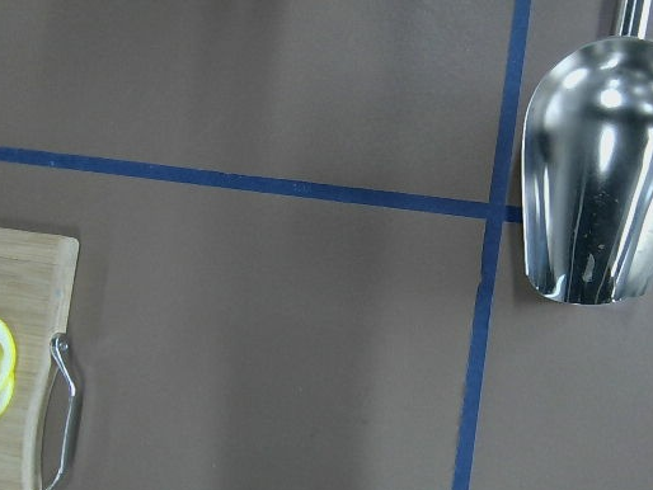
[request] How far away from the viewer does the metal scoop seen at (614, 168) sit?
[reply] 32.5 centimetres
[request] What's the camera depth reading for the spot at (255, 264)?
[reply] 37.7 centimetres
[request] What's the distance from my viewpoint to the spot at (111, 113)?
[reply] 39.7 centimetres
[request] Tell me by how much the spot at (33, 118) is farther from the camera than the spot at (585, 338).
[reply] 5.7 centimetres
[request] Depth reading at the spot at (90, 315)?
[reply] 38.8 centimetres
[request] Work out how far the spot at (268, 361) is from the camera's viewpoint.
[reply] 37.1 centimetres
[request] What's the range from the camera to the spot at (513, 283)?
[reply] 35.5 centimetres
